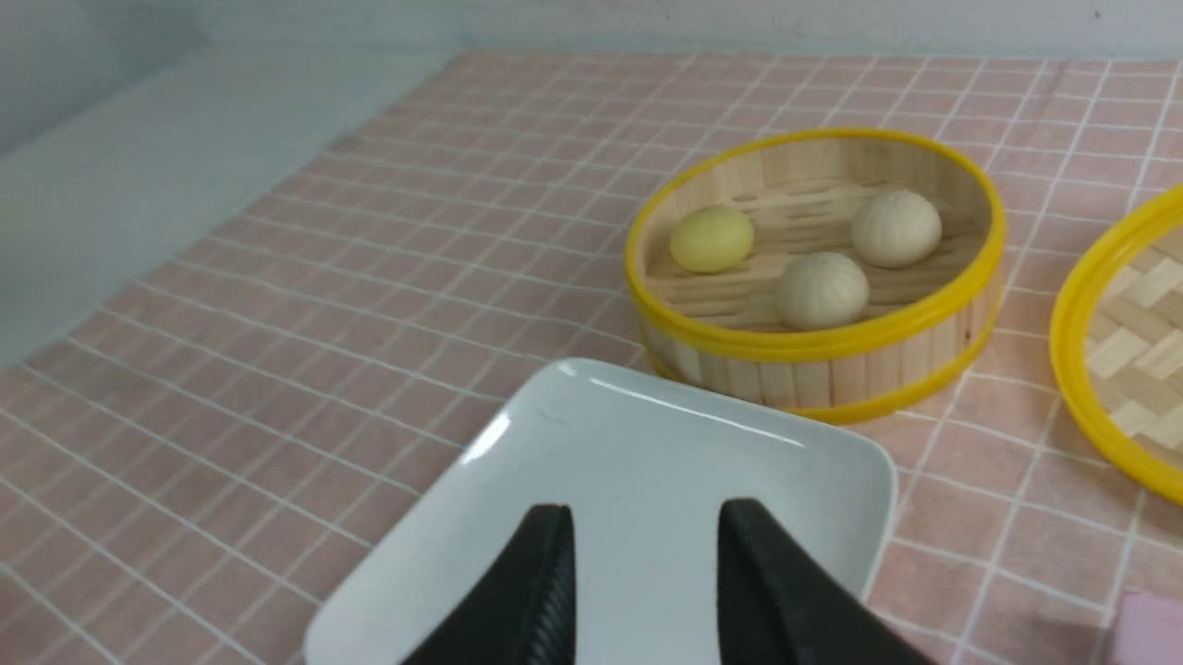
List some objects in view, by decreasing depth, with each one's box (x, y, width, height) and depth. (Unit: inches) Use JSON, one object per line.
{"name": "yellow bun", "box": [670, 206, 84, 67], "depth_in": 21.6}
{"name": "white tray", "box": [305, 359, 591, 306], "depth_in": 18.7}
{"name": "woven bamboo steamer lid", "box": [1050, 187, 133, 316], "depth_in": 18.0}
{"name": "round bamboo steamer basket", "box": [625, 128, 381, 295], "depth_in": 17.2}

